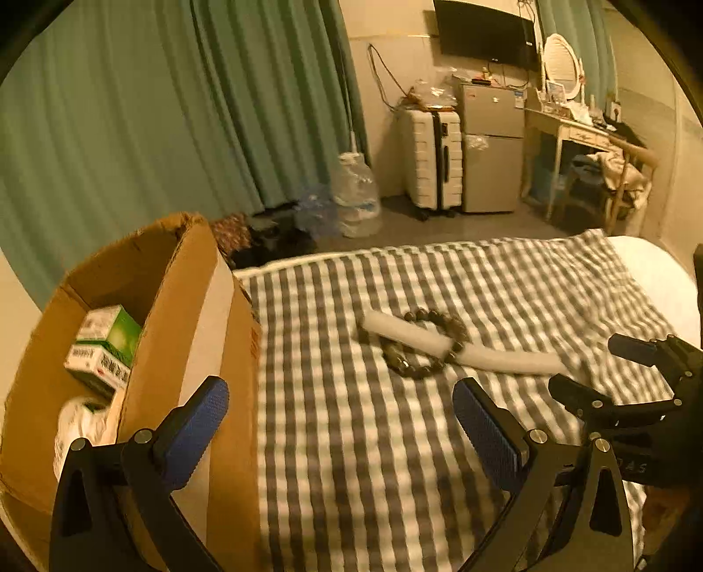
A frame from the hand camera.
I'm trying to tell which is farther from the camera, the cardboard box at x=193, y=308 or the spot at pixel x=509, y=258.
The spot at pixel x=509, y=258.
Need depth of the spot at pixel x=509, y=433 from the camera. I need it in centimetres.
6.3 centimetres.
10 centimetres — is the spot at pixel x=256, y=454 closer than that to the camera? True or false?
False.
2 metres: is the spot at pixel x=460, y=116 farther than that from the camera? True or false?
False.
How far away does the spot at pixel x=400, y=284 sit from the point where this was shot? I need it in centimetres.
27.6 centimetres.
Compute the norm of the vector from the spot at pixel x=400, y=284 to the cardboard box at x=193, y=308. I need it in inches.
7.9 inches.
